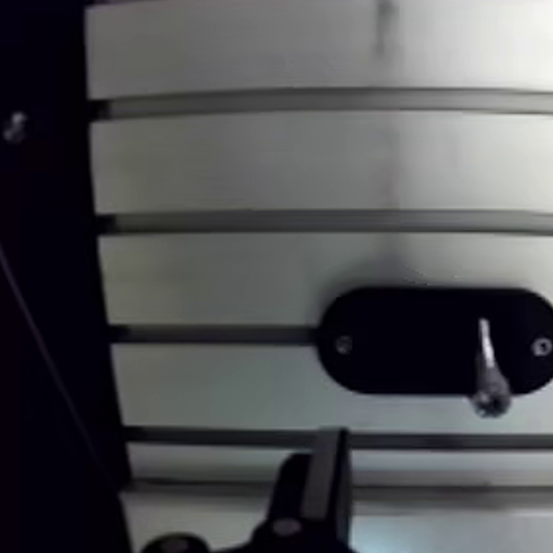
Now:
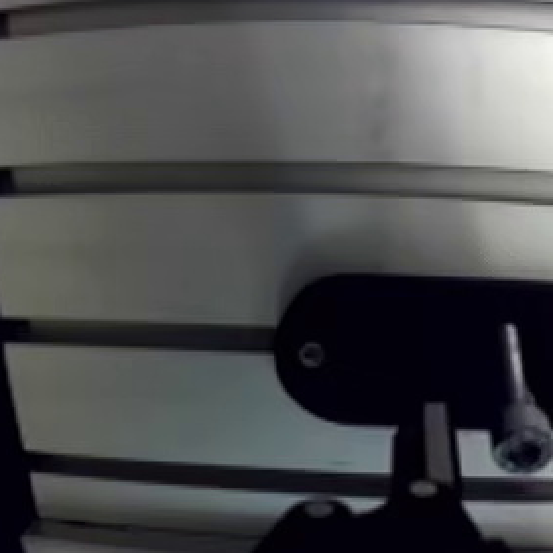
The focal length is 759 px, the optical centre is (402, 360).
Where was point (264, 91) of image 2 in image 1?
[305, 160]
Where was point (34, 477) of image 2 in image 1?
[130, 445]
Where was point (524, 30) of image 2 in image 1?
[487, 111]
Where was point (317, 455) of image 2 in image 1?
[348, 419]
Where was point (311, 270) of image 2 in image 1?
[341, 286]
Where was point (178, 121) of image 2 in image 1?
[244, 181]
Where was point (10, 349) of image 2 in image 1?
[116, 348]
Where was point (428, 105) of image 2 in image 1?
[420, 167]
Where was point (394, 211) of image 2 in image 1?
[399, 242]
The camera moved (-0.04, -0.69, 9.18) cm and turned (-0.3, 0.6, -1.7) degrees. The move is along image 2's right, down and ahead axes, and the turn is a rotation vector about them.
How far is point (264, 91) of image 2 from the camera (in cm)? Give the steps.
In image 1: (305, 160)
Lens distortion: too large to triangulate
Depth ~ 20.0 cm
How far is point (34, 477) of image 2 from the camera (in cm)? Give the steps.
In image 1: (130, 445)
Lens distortion: too large to triangulate
Depth ~ 24.9 cm
